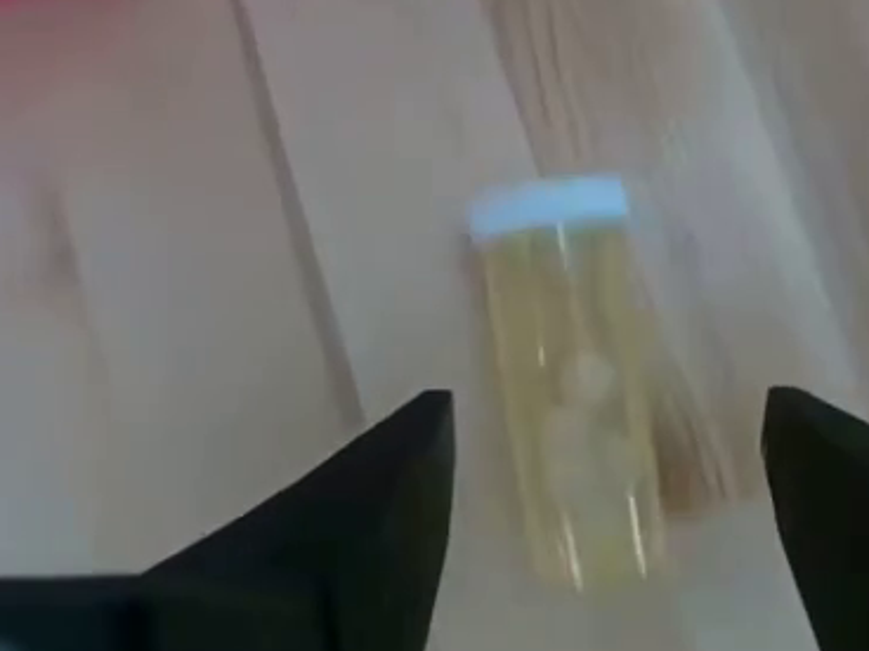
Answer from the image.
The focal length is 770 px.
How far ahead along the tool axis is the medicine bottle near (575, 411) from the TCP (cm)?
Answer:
2.6 cm
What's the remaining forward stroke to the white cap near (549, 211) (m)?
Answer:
0.041 m
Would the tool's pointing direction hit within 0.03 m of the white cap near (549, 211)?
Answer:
Yep
